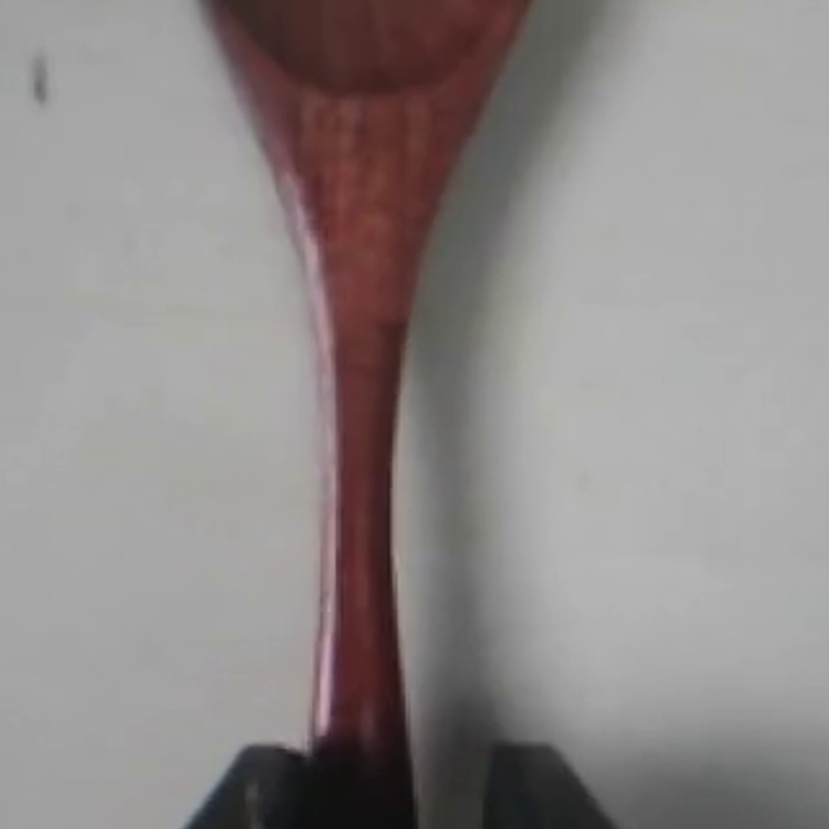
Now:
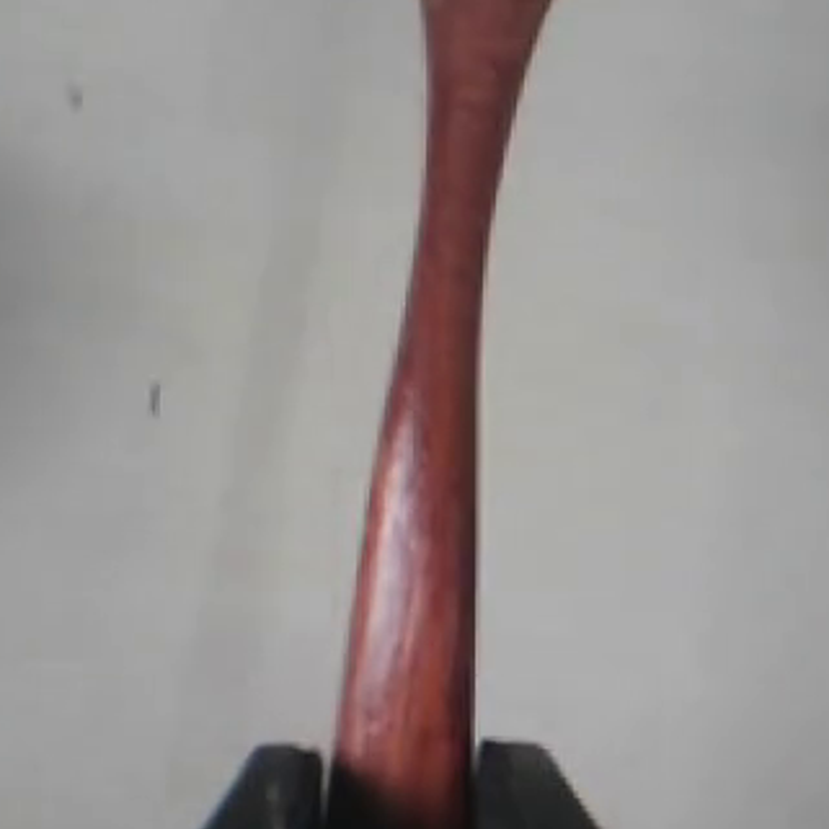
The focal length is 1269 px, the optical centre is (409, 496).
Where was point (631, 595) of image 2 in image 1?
[776, 340]
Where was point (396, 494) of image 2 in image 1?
moved
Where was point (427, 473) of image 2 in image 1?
moved
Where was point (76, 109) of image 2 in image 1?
out of view
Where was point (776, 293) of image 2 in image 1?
out of view
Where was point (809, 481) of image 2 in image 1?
out of view
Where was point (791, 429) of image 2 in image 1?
out of view
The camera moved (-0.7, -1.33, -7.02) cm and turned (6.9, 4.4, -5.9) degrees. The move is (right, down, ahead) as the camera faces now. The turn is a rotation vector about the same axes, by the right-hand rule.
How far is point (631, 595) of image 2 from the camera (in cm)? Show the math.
Match in image 1: (776, 340)
Lens distortion: small
Corrected for the turn = (776, 340) rotated by (-6.9, -4.4, 5.9) degrees = (677, 527)
Shift in y = 527 - 595 = -68 px
Pixels from centre = 527 - 496 = 31 px
Depth = (focal length * move down - pixels from centre * move ahead) / shift = (1269 * (-1.33) - 31 * (-7.02)) / (-68) = (-1687.77 - (-217.62)) / (-68) = -1470.15 / (-68) = 21.6 cm
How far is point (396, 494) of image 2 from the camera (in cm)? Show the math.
Match in image 1: it moved, so can't triangulate
Depth ~ 11.1 cm
